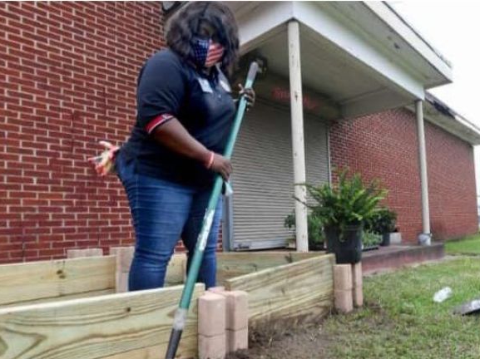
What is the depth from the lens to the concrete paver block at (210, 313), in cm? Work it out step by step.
Opposite edges: (209, 291), (209, 336)
Physical size parallel to the image plane ≈ 16.7 cm
Size in pixels = 336 - 291 = 45 px
Focal length ≈ 370 px
Depth = focal length * physical size / size in pixels = 370 * 16.7 / 45 = 137.3 cm
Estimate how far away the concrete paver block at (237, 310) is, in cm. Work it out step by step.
Opposite edges: (237, 290), (238, 330)
Physical size parallel to the image plane ≈ 15.5 cm
Size in pixels = sqrt((238 - 237)^2 + (330 - 290)^2) = 40 px
Depth = focal length * physical size / size in pixels = 370 * 15.5 / 40 = 143.4 cm
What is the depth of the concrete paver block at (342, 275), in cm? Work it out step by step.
Opposite edges: (342, 264), (342, 290)
Physical size parallel to the image plane ≈ 15.5 cm
Size in pixels = 290 - 264 = 26 px
Depth = focal length * physical size / size in pixels = 370 * 15.5 / 26 = 220.6 cm
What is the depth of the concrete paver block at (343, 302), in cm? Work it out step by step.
Opposite edges: (343, 289), (343, 313)
Physical size parallel to the image plane ≈ 13.9 cm
Size in pixels = 313 - 289 = 24 px
Depth = focal length * physical size / size in pixels = 370 * 13.9 / 24 = 214.3 cm
